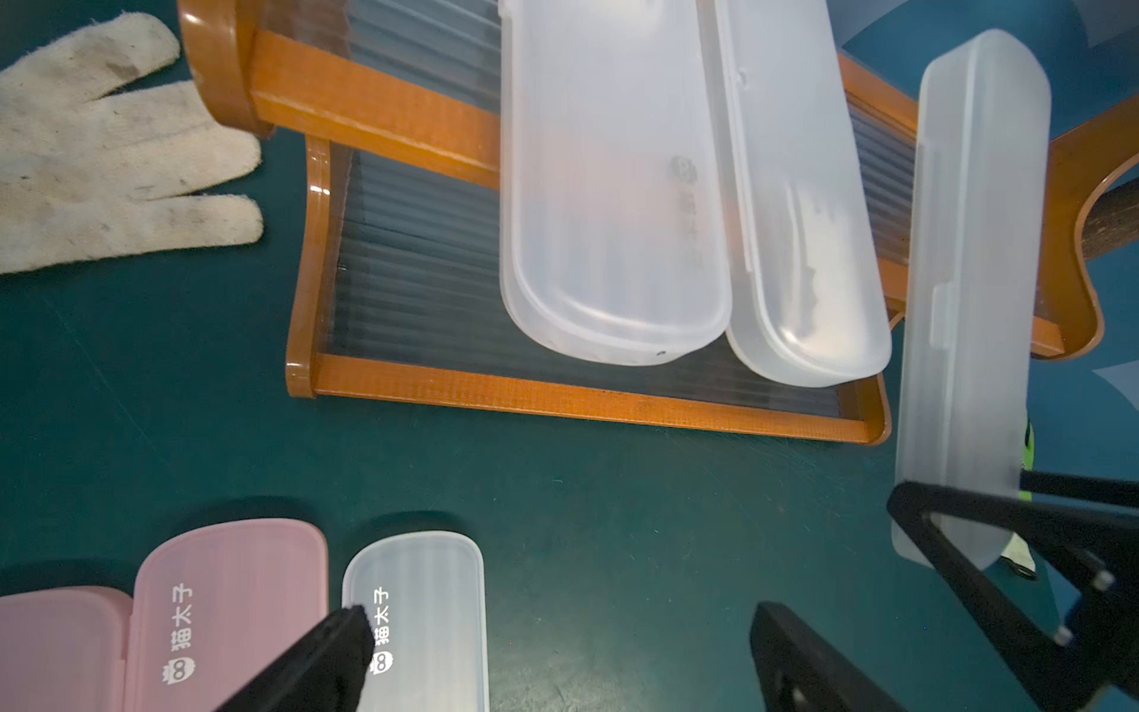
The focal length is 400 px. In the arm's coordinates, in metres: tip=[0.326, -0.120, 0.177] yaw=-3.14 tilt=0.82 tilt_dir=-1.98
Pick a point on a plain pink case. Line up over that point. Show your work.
Plain pink case: pixel (247, 572)
Spot straight below the gripper: (458, 550)
Gap right in the picture ≈ -0.099 m
Gap up in the picture ≈ -0.006 m
Picture right, in the arm's axes = (cos(yaw), sin(yaw)) = (cos(-3.14), sin(-3.14)) = (-1.000, -0.002)
Picture up, in the arm's axes = (-sin(yaw), cos(yaw)) = (0.002, -1.000)
Move = gap right * picture right + gap up * picture up = -0.099 * (-1.000, -0.002) + (-0.006) * (0.002, -1.000) = (0.099, 0.006) m
New position = tip + move = (0.326, -0.120) + (0.099, 0.006) = (0.425, -0.114) m
Length of the move = sqrt(0.099^2 + 0.006^2) = 0.099 m
Lined up already (within 0.02 m)? 0.099 >= 0.02, so no
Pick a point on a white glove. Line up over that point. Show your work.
White glove: pixel (101, 161)
Spot straight below the gripper: (458, 550)
Gap right in the picture ≈ -0.192 m
Gap up in the picture ≈ 0.183 m
Picture right, in the arm's axes = (cos(yaw), sin(yaw)) = (cos(-3.14), sin(-3.14)) = (-1.000, -0.002)
Picture up, in the arm's axes = (-sin(yaw), cos(yaw)) = (0.002, -1.000)
Move = gap right * picture right + gap up * picture up = -0.192 * (-1.000, -0.002) + 0.183 * (0.002, -1.000) = (0.192, -0.183) m
New position = tip + move = (0.326, -0.120) + (0.192, -0.183) = (0.518, -0.303) m
Length of the move = sqrt(0.192^2 + (-0.183)^2) = 0.265 m
Lined up already (within 0.02 m)? 0.265 >= 0.02, so no
